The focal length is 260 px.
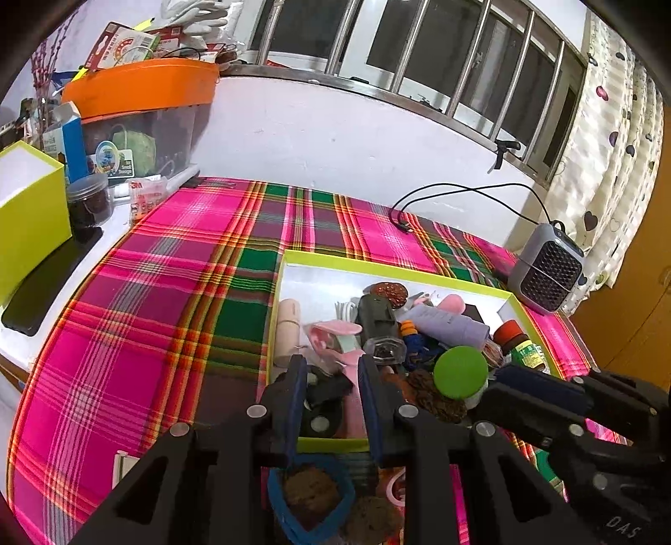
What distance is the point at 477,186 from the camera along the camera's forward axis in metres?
0.541

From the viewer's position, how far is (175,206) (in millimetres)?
290

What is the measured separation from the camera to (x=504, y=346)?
0.608ft

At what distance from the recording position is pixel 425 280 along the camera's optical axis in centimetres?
24.2

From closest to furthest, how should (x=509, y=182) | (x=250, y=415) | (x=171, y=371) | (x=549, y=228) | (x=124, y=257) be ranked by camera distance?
(x=250, y=415) < (x=171, y=371) < (x=124, y=257) < (x=549, y=228) < (x=509, y=182)

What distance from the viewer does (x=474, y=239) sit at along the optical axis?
0.477m

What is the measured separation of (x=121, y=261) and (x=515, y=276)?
51.4cm

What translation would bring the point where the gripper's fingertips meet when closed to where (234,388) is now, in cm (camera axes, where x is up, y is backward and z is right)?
(-2.5, -1.7, -6.2)

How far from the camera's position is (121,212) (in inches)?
9.97

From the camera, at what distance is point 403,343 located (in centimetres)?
16.0

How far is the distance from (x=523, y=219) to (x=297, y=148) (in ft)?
2.220

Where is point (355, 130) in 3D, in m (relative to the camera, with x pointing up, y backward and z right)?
(0.338, -0.451, 0.048)

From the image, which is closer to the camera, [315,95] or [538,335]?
[538,335]

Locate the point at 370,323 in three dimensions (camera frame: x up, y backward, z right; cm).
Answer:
(-2.0, -17.6, 2.6)

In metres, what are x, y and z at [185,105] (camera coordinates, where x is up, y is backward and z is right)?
(0.291, -0.267, -0.226)

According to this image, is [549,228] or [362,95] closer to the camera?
[549,228]

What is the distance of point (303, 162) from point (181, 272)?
0.389 metres

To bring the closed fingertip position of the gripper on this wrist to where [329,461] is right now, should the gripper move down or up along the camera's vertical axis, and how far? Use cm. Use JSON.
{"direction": "down", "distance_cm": 5.7}

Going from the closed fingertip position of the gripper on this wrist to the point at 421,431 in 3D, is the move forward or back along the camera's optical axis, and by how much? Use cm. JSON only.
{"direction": "back", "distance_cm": 6.4}

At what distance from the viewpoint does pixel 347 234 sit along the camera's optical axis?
0.329 meters

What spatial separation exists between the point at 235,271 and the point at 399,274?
0.153m

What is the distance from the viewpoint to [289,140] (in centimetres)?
45.3

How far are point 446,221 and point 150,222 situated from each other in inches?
25.15

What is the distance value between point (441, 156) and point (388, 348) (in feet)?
1.734

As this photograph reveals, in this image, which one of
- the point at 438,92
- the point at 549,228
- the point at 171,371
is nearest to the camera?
the point at 171,371

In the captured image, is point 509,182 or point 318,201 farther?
point 509,182

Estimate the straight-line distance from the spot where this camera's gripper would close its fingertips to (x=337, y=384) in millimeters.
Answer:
17
